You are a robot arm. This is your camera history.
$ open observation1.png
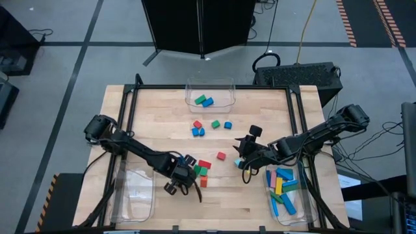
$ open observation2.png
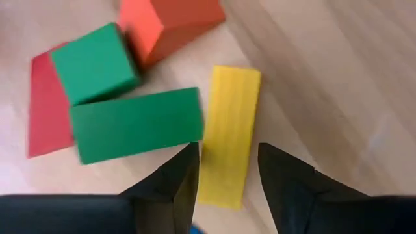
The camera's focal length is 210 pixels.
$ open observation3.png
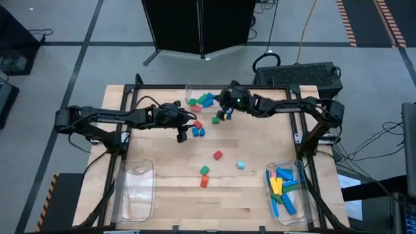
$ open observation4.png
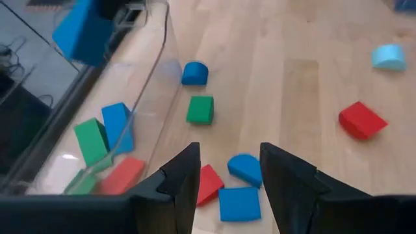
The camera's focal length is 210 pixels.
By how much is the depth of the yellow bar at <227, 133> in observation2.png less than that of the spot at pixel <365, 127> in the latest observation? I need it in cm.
11.2 cm
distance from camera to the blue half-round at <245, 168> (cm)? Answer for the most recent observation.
20.9 cm
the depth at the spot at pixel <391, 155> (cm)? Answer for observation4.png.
22.3 cm
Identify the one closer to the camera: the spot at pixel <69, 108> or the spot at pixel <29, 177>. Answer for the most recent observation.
the spot at pixel <29, 177>
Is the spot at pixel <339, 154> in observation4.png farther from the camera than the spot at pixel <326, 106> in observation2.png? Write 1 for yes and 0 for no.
1
